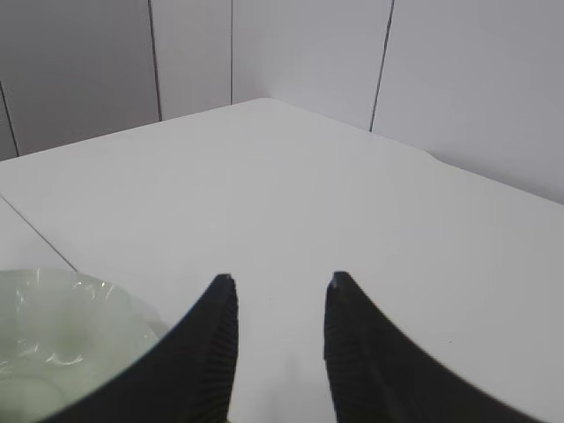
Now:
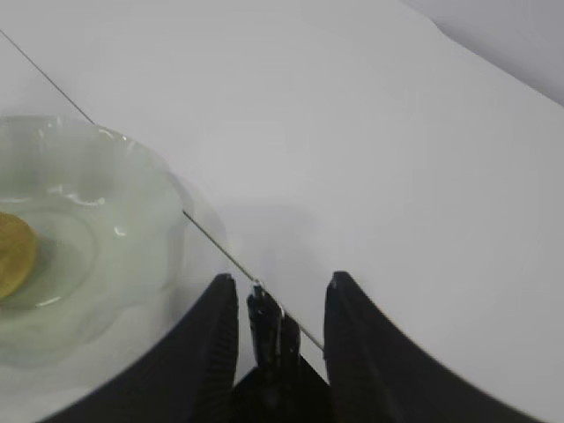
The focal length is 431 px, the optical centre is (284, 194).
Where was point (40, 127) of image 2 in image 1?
[19, 284]
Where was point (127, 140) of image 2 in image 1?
[105, 286]
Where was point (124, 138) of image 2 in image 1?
[103, 284]
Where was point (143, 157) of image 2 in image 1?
[122, 301]
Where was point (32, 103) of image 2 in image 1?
[25, 267]
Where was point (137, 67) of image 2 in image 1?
[135, 221]
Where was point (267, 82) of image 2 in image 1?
[265, 218]
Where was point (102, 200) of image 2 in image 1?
[81, 357]
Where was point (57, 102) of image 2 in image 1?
[51, 263]
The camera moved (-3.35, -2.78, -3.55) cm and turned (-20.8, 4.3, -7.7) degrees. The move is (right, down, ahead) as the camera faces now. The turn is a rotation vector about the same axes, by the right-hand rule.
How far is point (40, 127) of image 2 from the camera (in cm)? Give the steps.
Same point in image 1: (19, 284)
Lens distortion: small
Corrected for the turn = (19, 284) rotated by (20.8, -4.3, 7.7) degrees = (-29, 86)
Shift in x = -29 − 40 = -69 px
Pixels from centre = -29 − 284 = -313 px
Depth = (focal length × move right − pixels from centre × move ahead) ÷ shift = (431 × (-3.35) − (-313) × (-3.55)) ÷ (-69) = (-1443.85 − 1111.15) ÷ (-69) = -2555 ÷ (-69) = 37.0 cm
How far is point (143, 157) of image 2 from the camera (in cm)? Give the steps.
Same point in image 1: (122, 301)
Lens distortion: small
Corrected for the turn = (122, 301) rotated by (20.8, -4.3, 7.7) degrees = (84, 118)
Shift in x = 84 − 143 = -59 px
Pixels from centre = 84 − 284 = -200 px
Depth = (focal length × move right − pixels from centre × move ahead) ÷ shift = (431 × (-3.35) − (-200) × (-3.55)) ÷ (-59) = (-1443.85 − 710) ÷ (-59) = -2153.85 ÷ (-59) = 36.5 cm
